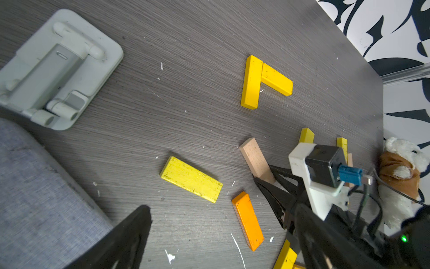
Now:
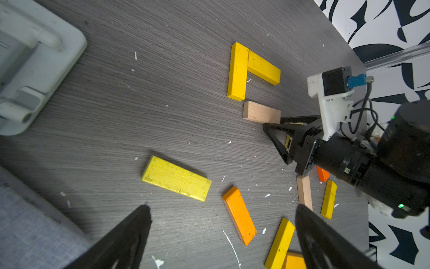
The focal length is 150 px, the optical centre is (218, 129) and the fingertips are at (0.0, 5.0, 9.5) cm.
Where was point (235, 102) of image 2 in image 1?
[248, 110]
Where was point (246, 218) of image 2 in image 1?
[254, 224]
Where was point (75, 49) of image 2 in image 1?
[114, 60]
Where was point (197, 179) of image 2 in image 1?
[209, 181]
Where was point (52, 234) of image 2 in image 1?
[87, 216]
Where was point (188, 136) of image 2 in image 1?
[203, 140]
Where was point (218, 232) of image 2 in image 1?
[226, 234]
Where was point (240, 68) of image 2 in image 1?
[254, 79]
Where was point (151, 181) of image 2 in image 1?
[169, 179]
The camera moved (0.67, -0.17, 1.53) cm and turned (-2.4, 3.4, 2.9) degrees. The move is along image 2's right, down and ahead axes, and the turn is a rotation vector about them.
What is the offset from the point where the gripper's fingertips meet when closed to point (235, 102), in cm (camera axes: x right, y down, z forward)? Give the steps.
Match in image 1: (248, 110)
Lens distortion: small
Corrected for the turn = (248, 110) rotated by (2.4, -3.4, -2.9) degrees = (238, 103)
Disparity in x = 238 - 235 = 3 px, too small to triangulate
Depth by eye ≈ 26.6 cm
Right of the camera ≈ 3.1 cm
Down from the camera ≈ -4.5 cm
Offset = (right, down, depth) - fingertips = (3.1, -4.5, 26.6) - (0.0, 5.0, 9.5) = (3.1, -9.5, 17.1) cm
Between the fingers? no
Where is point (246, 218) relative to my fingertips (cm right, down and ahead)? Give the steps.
Match in image 1: (254, 224)
Lens distortion: small
Corrected for the turn = (254, 224) rotated by (2.4, -3.4, -2.9) degrees = (248, 213)
Disparity in y = 213 - 218 = -5 px, too small to triangulate
Depth by eye ≈ 24.4 cm
Right of the camera ≈ 4.6 cm
Down from the camera ≈ 13.6 cm
Offset = (right, down, depth) - fingertips = (4.6, 13.6, 24.4) - (0.0, 5.0, 9.5) = (4.6, 8.6, 14.9) cm
Between the fingers? no
